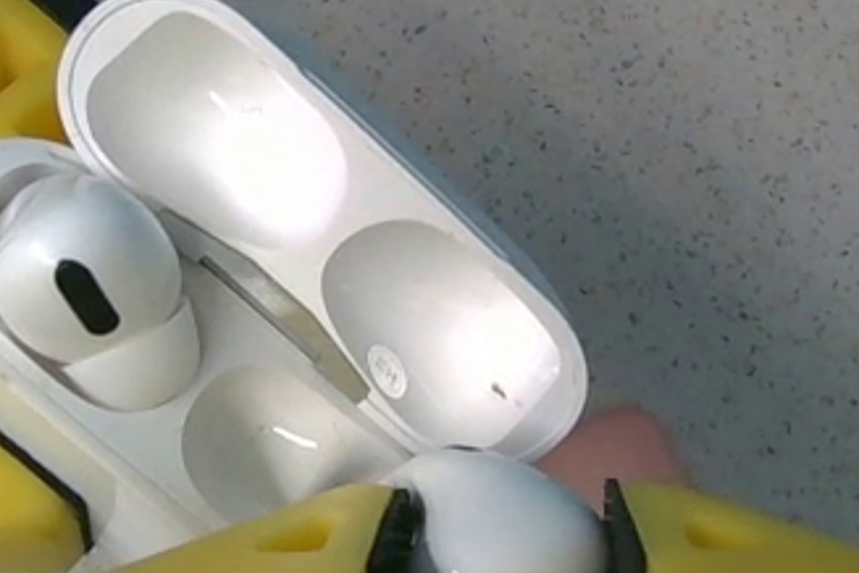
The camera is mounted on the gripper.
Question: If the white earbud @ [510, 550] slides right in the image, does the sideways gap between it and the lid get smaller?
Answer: no

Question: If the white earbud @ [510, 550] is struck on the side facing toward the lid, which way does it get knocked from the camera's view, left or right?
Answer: right

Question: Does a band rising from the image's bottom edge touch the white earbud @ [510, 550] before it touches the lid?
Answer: yes

